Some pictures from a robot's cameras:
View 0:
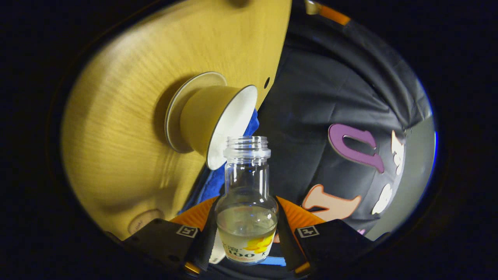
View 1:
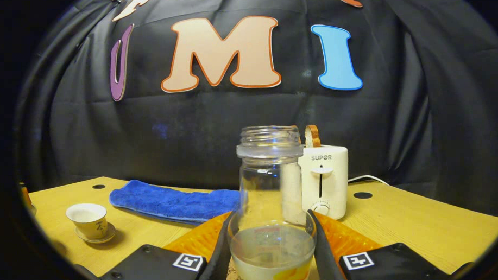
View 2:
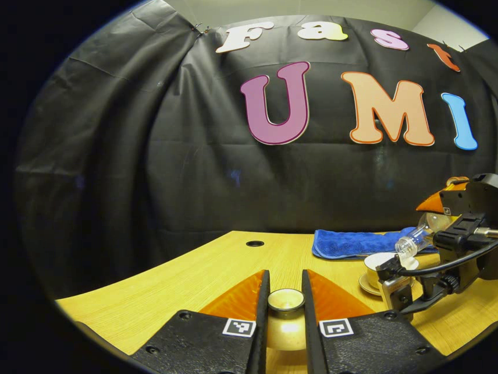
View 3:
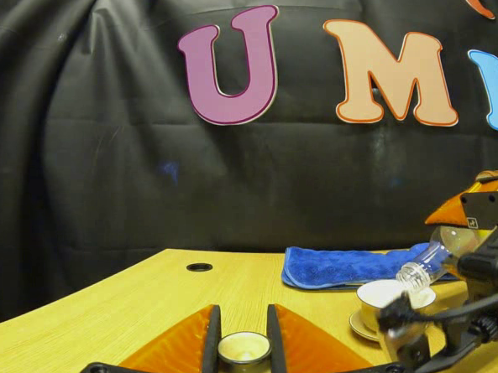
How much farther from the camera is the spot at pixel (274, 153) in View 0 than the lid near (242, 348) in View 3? 425 millimeters
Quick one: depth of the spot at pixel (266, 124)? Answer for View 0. Approx. 563 millimeters
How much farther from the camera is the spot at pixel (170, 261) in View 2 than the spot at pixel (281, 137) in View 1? 268 millimeters
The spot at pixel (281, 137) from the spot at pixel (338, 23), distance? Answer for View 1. Approx. 773 millimeters
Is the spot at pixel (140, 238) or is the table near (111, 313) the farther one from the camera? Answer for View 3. The spot at pixel (140, 238)
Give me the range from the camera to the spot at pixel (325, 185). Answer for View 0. Approx. 443 millimeters
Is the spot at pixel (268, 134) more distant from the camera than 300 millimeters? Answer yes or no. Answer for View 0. Yes
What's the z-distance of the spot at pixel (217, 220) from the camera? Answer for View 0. Approx. 94 millimeters
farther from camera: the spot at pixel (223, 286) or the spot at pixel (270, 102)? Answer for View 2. The spot at pixel (270, 102)
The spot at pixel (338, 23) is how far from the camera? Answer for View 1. Approx. 501 millimeters
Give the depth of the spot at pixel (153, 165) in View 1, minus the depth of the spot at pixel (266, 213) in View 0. 462 millimeters
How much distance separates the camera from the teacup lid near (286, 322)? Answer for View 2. Approx. 87 millimeters
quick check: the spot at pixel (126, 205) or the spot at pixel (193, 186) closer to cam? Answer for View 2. The spot at pixel (126, 205)
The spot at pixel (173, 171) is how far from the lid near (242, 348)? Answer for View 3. Approx. 590 millimeters
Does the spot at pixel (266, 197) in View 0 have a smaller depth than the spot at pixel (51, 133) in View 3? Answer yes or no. Yes
